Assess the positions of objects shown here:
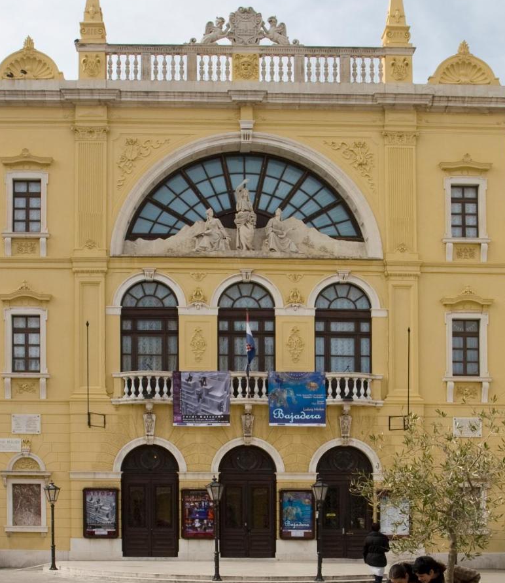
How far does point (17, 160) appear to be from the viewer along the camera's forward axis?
3930cm

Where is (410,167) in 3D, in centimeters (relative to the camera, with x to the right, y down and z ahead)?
(527, -412, 3993)

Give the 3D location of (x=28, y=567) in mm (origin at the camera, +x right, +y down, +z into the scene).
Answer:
(-7013, 8638, 37028)

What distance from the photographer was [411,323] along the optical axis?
39.1 metres

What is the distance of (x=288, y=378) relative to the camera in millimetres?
38133

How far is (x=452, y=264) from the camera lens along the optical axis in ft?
130

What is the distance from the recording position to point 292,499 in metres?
38.1

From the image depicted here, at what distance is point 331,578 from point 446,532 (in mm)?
19571

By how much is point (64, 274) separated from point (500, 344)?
14.6m

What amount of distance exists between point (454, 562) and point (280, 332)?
27.4m

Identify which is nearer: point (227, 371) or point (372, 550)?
point (372, 550)

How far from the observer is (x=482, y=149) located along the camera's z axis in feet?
133

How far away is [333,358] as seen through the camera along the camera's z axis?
3932cm

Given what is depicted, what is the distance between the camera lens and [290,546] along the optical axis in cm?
3792

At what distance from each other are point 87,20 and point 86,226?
7035mm

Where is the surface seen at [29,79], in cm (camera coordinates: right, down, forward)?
(-741, -704, 3979)

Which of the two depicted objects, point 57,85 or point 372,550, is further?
point 57,85

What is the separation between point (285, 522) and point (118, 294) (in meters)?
9.17

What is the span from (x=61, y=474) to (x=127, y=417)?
2.82m

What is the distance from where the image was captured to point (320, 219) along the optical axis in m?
40.4
